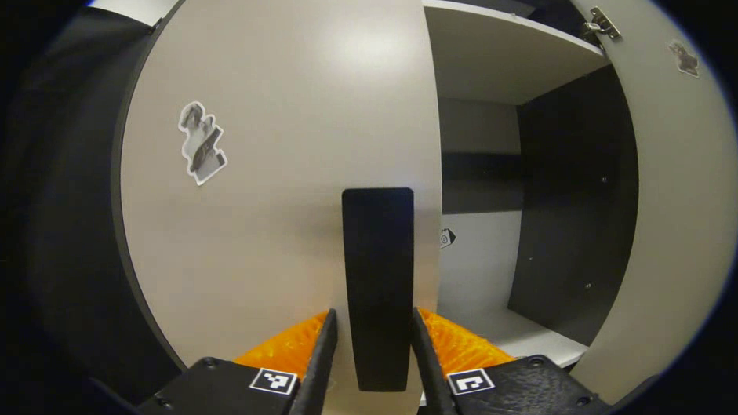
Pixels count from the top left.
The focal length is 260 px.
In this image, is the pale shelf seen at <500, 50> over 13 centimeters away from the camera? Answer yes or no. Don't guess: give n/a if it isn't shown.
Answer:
yes
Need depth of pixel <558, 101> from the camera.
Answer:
approx. 27.0 centimeters
